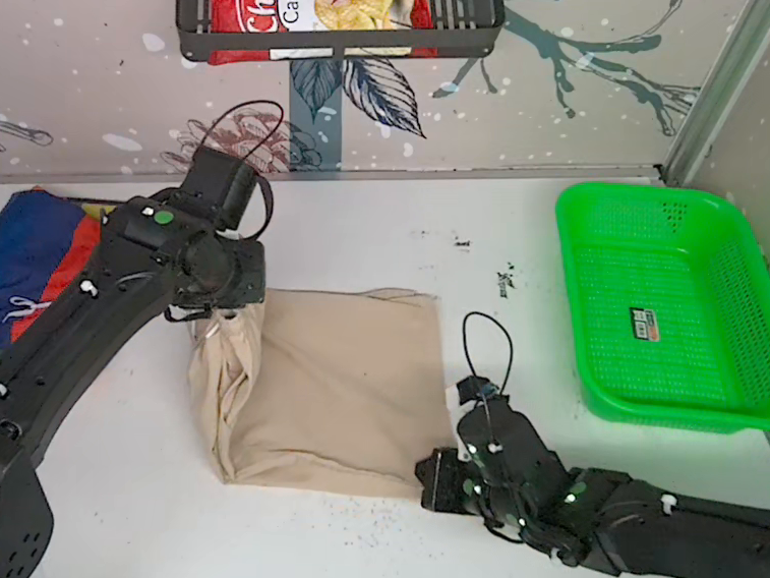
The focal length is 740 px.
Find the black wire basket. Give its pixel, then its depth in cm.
(469, 20), 97.2 cm
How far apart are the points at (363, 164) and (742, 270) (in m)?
0.584
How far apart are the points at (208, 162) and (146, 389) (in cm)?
43.8
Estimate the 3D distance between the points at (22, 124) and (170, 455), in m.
0.622
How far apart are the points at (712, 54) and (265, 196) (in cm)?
81.8
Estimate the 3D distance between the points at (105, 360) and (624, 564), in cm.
45.1
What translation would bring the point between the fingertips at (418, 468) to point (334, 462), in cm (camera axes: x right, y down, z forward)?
-10.1, -0.6, 0.5
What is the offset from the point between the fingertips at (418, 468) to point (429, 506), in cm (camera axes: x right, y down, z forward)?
-0.8, 0.6, -11.0
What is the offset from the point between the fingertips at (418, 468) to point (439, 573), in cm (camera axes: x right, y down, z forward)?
1.6, 10.4, -4.8
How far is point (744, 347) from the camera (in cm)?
98.2
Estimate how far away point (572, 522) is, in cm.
63.1
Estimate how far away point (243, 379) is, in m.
0.828
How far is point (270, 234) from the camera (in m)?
1.167
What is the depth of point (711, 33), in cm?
109.2
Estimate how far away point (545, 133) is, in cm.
125.3
